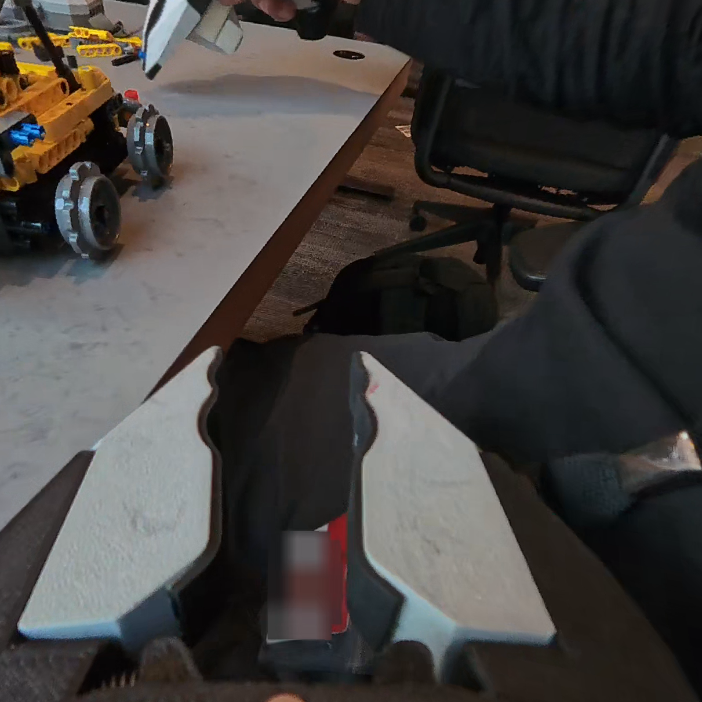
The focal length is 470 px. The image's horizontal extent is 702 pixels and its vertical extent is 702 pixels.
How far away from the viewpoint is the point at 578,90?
360 mm

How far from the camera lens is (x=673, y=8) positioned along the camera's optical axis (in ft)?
1.04

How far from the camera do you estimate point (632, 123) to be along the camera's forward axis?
374mm

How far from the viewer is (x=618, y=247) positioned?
19.6cm

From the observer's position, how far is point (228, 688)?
0.156ft

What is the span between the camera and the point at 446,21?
1.172ft

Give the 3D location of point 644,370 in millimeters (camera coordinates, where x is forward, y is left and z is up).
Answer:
(154, -86, -8)

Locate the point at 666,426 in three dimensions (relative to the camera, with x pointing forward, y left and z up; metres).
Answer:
(0.139, -0.083, -0.023)

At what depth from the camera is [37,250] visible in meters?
0.21

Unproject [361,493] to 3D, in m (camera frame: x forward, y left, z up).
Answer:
(0.083, -0.001, -0.027)

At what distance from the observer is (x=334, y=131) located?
378 mm

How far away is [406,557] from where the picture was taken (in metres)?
0.07
